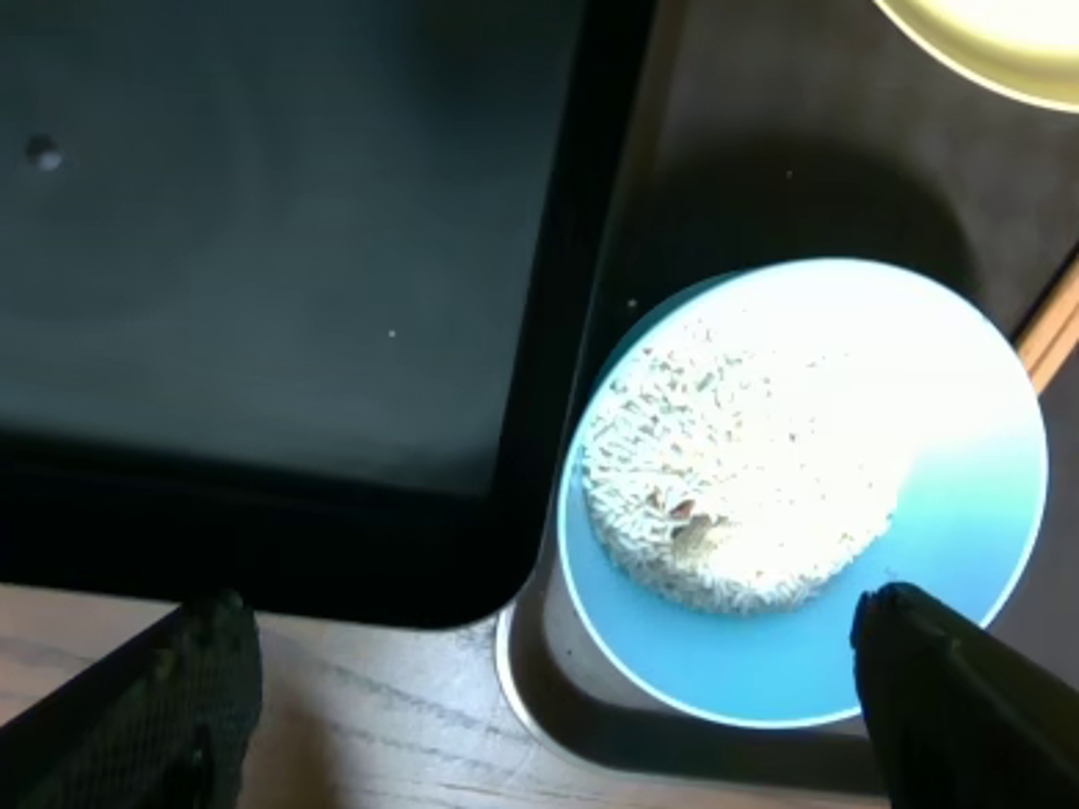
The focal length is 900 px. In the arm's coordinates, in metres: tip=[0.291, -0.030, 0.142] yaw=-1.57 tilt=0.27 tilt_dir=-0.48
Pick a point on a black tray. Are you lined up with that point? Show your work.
Black tray: at (147, 92)
Where the gripper would land: (475, 323)
Error right in the picture ≈ -0.080 m
Error up in the picture ≈ 0.059 m
Picture right, in the arm's axes = (cos(yaw), sin(yaw)) = (cos(-1.57), sin(-1.57)) = (0.001, -1.000)
Picture up, in the arm's axes = (-sin(yaw), cos(yaw)) = (1.000, 0.001)
Move = error right · picture right + error up · picture up = -0.080 · (0.001, -1.000) + 0.059 · (1.000, 0.001) = (0.059, 0.080) m
Goal = tip + move = (0.291, -0.030) + (0.059, 0.080) = (0.350, 0.050) m
Length of the move = √(0.059² + 0.080²) = 0.099 m
Lined up (within 0.02 m)? 0.099 ≥ 0.02, so no
